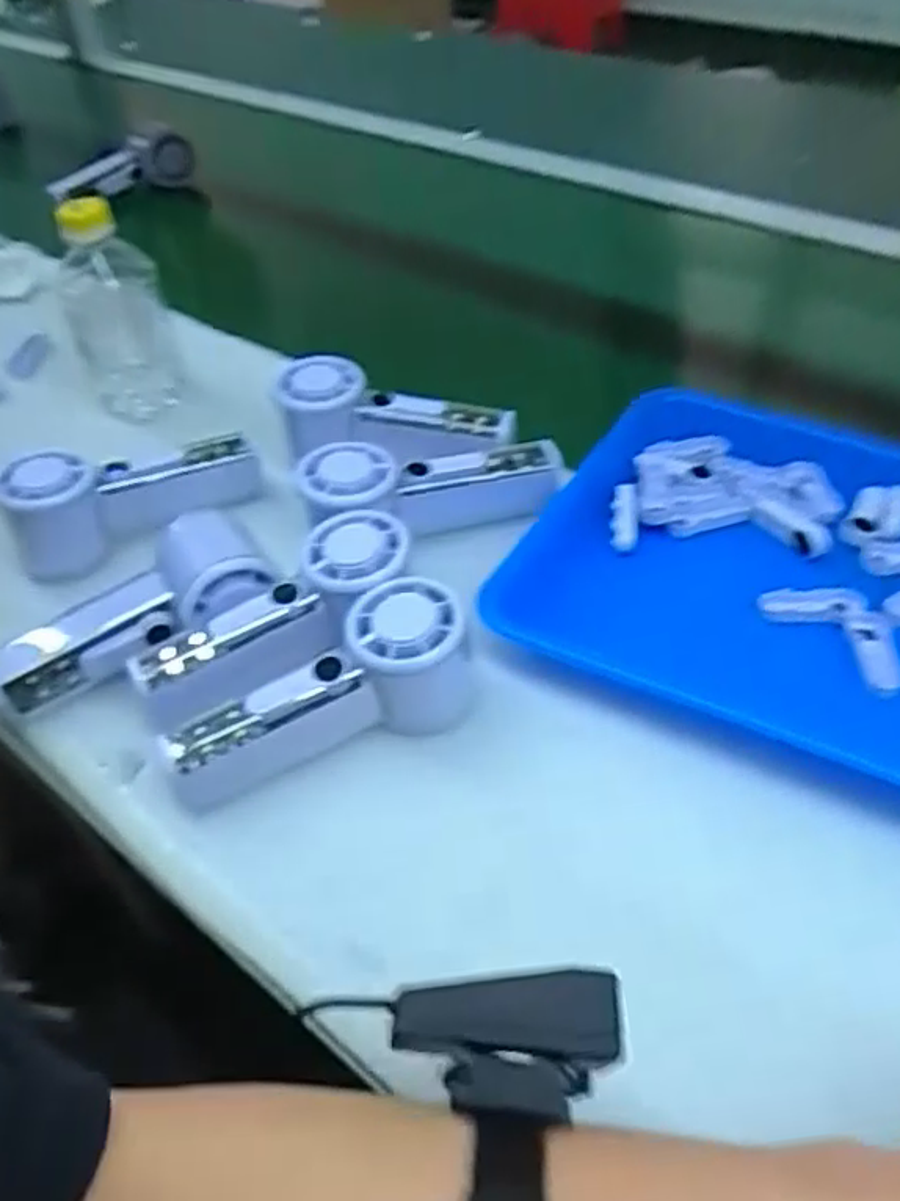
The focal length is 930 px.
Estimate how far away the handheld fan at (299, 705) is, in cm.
44.6
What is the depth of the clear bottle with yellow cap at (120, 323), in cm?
66.7
